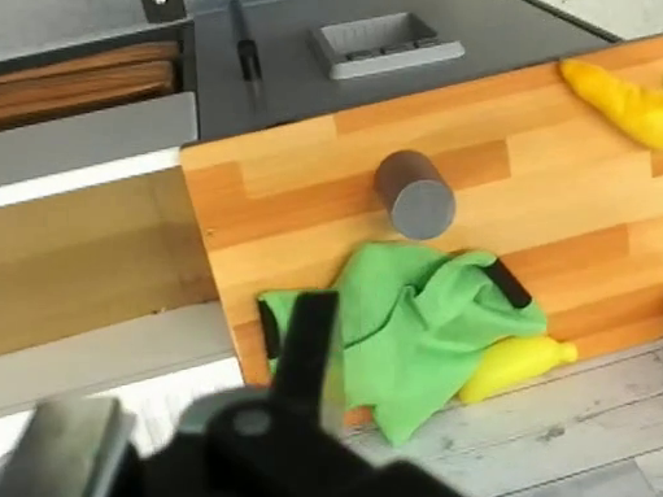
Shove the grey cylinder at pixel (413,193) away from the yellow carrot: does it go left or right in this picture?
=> left
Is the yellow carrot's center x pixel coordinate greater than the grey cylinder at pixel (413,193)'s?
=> yes
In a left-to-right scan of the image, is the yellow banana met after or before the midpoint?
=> after
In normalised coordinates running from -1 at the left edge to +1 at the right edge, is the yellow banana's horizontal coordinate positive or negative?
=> positive
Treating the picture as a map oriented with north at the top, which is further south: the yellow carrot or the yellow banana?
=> the yellow banana
